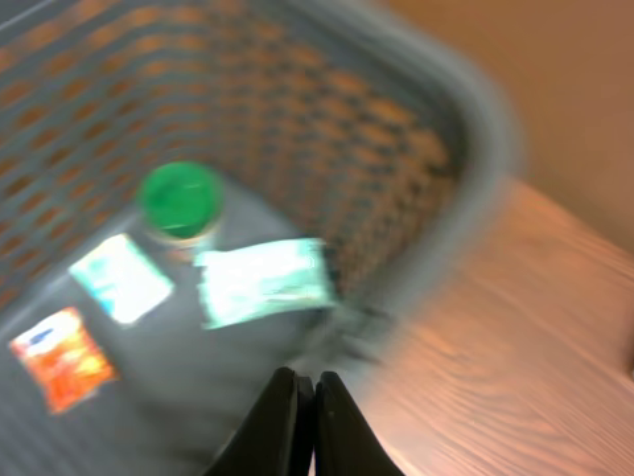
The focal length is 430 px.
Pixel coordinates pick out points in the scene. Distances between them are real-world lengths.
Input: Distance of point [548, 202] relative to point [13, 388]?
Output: 24.9 in
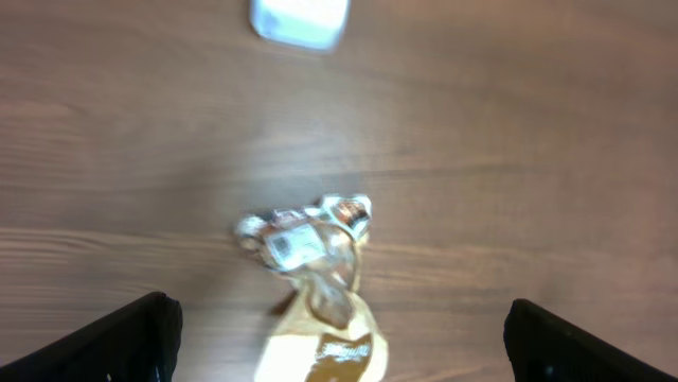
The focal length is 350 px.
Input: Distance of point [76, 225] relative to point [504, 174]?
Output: 20.4 in
